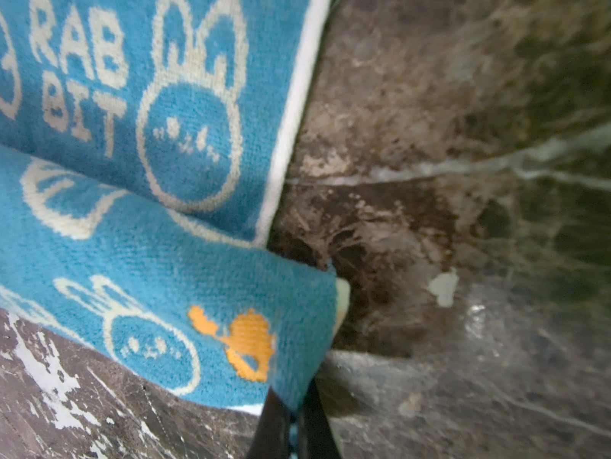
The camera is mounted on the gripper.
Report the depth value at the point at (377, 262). Roughly 86 mm
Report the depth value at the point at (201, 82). Roughly 84 mm
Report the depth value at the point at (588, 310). Roughly 72 mm
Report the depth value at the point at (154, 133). Roughly 95 mm
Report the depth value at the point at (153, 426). Roughly 177 mm
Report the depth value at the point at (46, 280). Roughly 98 mm
